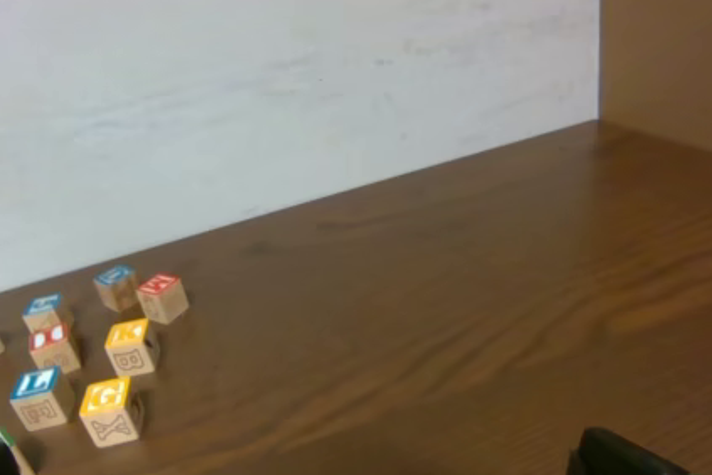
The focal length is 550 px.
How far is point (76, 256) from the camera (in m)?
0.60
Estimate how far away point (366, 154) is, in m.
0.63
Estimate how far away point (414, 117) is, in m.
0.62
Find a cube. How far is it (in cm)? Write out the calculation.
Pixel: (44, 400)
Edges: (35, 371), (49, 426)
Span in the image = sqrt((49 - 35)^2 + (426 - 371)^2) = 57 px
Actual span: about 4.0 cm
Distance from the camera = focal length * actual span / span in the image = 550 * 4.0 / 57 = 38.6 cm
